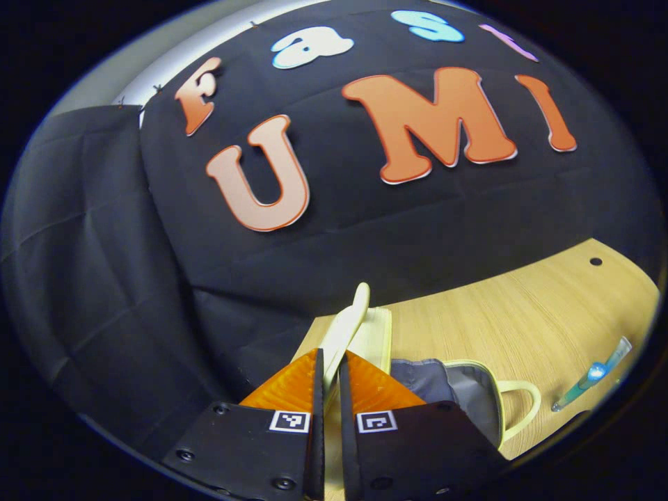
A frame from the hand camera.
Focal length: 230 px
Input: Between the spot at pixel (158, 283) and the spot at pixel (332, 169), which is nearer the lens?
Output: The spot at pixel (332, 169).
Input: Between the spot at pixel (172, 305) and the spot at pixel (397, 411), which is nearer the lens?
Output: The spot at pixel (397, 411).
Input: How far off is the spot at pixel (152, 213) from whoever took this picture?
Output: 439 mm.
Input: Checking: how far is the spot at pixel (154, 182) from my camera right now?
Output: 422 mm.
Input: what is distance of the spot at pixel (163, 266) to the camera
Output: 432 mm.
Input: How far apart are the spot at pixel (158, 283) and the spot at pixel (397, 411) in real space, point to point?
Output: 561 mm.
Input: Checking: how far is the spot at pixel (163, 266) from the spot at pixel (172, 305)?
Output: 112 mm.
